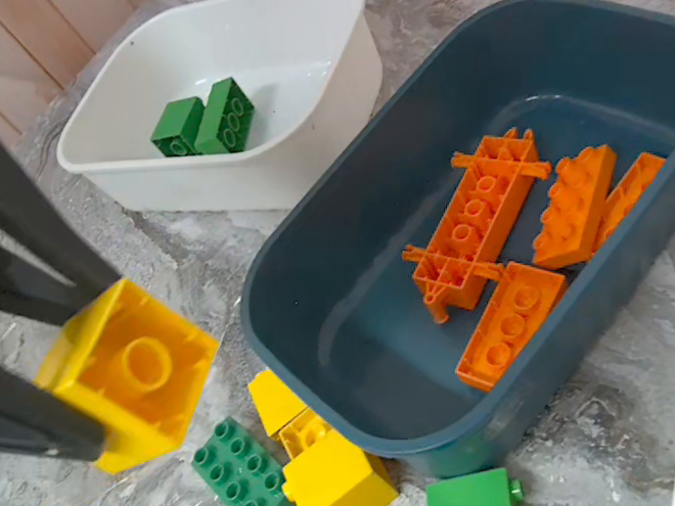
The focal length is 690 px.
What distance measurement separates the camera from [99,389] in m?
0.174

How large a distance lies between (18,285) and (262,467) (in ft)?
0.567

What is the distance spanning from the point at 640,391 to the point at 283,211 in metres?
0.273

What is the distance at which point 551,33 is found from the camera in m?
0.388

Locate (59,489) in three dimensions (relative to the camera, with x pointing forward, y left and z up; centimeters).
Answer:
(43.9, 16.9, -13.8)

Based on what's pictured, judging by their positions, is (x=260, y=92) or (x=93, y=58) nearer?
(x=260, y=92)

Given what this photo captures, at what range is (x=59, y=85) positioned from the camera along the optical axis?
0.845m

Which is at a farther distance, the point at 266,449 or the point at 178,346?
the point at 266,449

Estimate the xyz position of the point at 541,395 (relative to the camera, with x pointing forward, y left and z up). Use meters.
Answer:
(0.292, -0.090, -0.059)

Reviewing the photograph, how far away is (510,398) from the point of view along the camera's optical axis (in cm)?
26.8

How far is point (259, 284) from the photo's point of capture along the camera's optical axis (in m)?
0.364

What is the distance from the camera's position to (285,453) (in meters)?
0.374

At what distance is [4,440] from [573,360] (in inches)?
8.84

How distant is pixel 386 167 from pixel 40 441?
261mm

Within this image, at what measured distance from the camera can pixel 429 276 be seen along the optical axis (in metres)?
0.371

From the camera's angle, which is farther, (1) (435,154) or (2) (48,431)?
(1) (435,154)

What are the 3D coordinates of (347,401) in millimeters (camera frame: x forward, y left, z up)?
(365, -6, -75)

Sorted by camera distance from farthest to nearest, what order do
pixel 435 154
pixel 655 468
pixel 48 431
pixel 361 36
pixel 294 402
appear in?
pixel 361 36, pixel 435 154, pixel 294 402, pixel 655 468, pixel 48 431

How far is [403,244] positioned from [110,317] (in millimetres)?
252

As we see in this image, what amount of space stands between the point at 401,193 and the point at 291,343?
10.8 cm

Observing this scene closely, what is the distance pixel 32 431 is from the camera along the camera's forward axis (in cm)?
17.1

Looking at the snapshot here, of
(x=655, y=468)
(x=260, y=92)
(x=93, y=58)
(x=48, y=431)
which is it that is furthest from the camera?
(x=93, y=58)

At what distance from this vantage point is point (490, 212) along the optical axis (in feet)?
1.223
